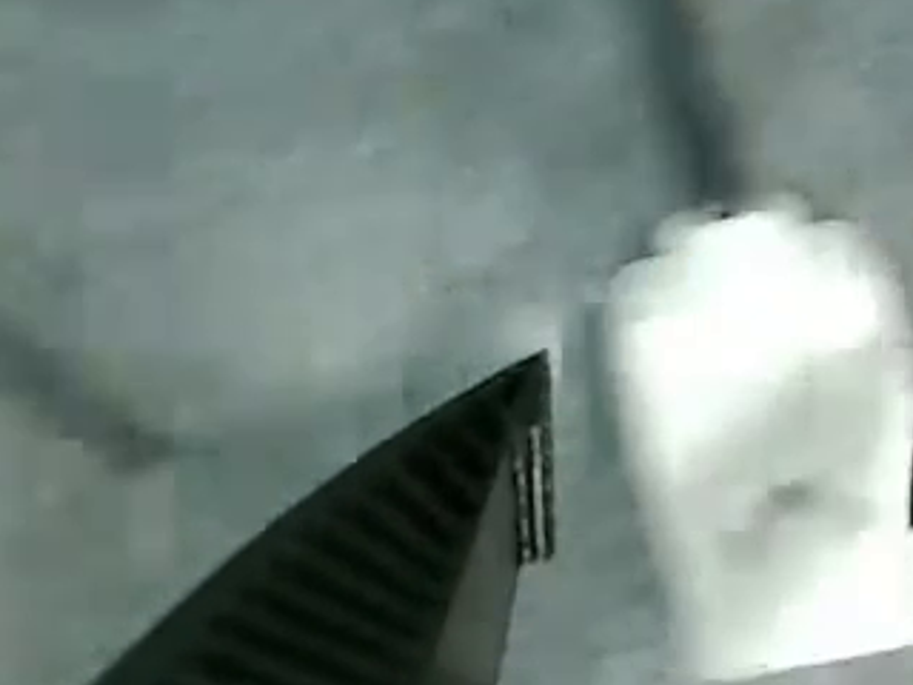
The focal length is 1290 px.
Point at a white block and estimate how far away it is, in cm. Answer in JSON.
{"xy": [760, 452], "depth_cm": 13.7}
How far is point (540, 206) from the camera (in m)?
0.14
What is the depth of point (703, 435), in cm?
13.7
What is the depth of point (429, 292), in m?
0.15
